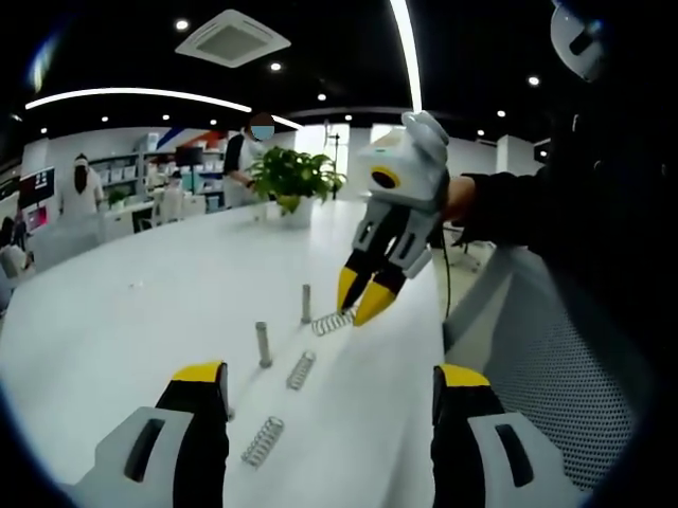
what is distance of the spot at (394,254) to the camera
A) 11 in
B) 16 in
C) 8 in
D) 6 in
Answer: C
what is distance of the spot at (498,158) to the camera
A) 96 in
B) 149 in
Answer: B
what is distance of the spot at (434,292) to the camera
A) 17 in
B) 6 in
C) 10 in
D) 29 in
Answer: A
